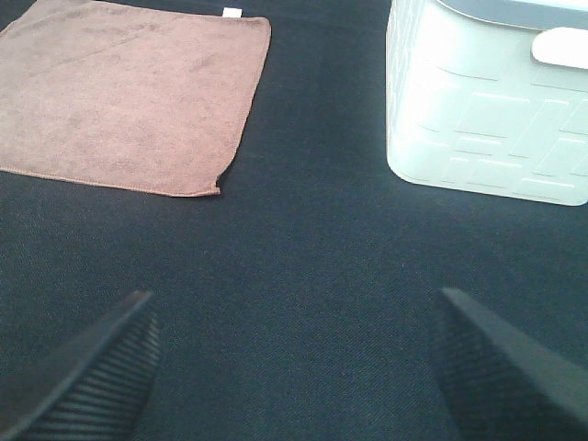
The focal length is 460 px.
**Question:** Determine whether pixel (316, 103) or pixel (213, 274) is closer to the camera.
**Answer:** pixel (213, 274)

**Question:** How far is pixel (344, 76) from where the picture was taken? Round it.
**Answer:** 59 cm

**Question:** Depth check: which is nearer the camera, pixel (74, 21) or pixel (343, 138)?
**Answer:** pixel (343, 138)

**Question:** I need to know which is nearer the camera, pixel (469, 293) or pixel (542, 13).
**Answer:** pixel (542, 13)

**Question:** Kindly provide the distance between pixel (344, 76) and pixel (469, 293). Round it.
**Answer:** 32 cm

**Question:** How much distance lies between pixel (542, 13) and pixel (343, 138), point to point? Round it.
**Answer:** 24 cm

